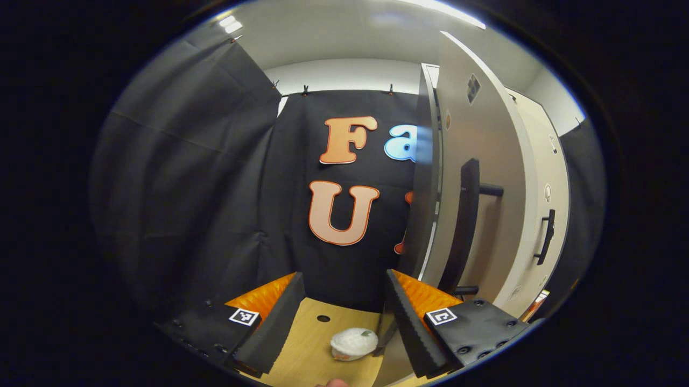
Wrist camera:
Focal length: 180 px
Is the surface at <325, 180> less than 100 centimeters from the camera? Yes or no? Yes
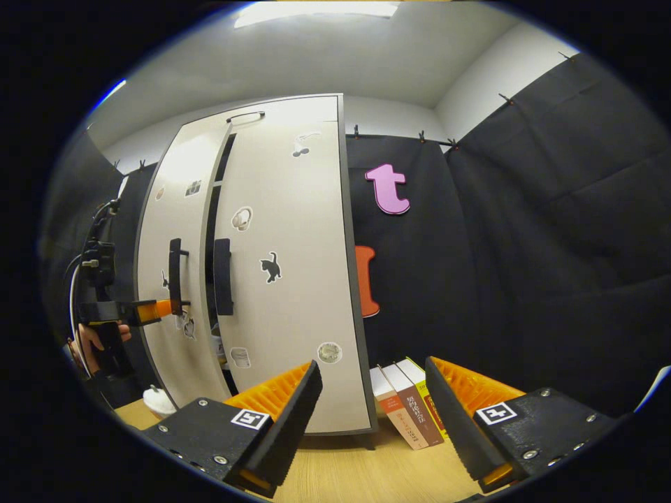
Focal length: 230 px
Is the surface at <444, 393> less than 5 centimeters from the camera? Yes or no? No
